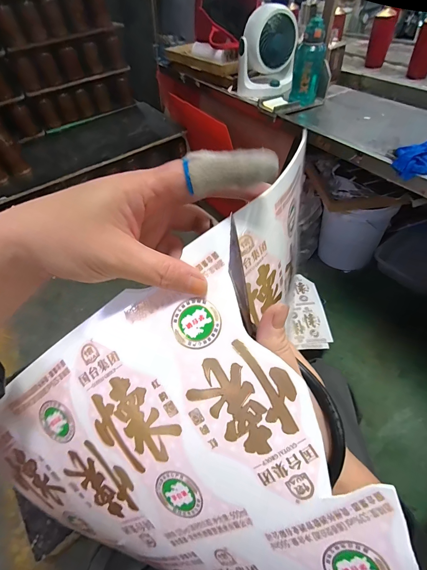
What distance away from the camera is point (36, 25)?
142.3 cm

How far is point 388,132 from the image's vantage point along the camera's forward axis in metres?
0.908

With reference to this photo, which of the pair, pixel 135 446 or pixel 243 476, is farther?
pixel 135 446

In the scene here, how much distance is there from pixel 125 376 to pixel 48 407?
79 mm

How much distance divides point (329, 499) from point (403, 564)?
0.145 feet

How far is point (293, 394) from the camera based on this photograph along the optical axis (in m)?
0.173

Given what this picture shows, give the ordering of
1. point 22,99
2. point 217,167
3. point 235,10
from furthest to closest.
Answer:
point 22,99 > point 235,10 > point 217,167

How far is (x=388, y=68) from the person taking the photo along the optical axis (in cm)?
120.3

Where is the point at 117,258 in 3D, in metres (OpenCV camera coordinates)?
(-0.057, -0.016, 0.173)

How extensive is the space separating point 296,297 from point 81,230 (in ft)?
3.747

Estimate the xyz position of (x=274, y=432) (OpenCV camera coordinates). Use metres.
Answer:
(0.036, 0.088, 0.174)

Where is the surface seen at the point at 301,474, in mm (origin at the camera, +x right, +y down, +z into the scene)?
(51, 109, 168)

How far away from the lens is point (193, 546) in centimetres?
20.2

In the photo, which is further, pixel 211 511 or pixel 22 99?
pixel 22 99

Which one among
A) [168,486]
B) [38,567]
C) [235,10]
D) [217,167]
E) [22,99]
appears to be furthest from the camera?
[22,99]

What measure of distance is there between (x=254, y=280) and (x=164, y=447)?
0.132 m

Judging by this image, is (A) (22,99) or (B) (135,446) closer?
(B) (135,446)

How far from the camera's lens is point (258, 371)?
0.590 feet

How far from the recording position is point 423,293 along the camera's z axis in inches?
53.10

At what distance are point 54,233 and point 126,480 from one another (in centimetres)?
17.8

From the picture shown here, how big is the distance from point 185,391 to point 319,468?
89 millimetres

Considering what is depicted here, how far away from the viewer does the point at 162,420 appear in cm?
19.3

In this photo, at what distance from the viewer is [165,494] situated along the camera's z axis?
199 mm
